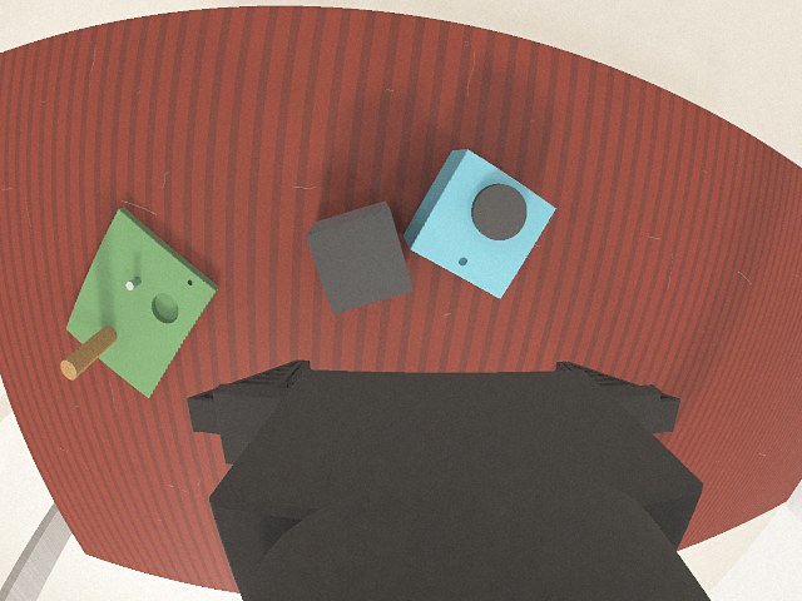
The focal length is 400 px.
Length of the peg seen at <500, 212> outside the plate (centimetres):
0.6
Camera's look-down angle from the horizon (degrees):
69
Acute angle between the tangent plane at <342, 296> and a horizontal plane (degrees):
0
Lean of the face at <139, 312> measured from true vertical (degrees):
90
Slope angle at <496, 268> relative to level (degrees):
0
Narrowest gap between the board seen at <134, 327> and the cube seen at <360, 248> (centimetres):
9.5
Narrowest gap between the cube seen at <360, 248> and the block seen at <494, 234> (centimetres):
0.5
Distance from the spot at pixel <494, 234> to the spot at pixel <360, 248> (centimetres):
8.9
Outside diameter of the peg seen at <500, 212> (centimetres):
3.8
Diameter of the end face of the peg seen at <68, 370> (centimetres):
1.8
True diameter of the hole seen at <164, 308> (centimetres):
2.7
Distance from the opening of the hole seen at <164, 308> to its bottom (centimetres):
0.8
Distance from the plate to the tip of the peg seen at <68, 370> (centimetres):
7.0
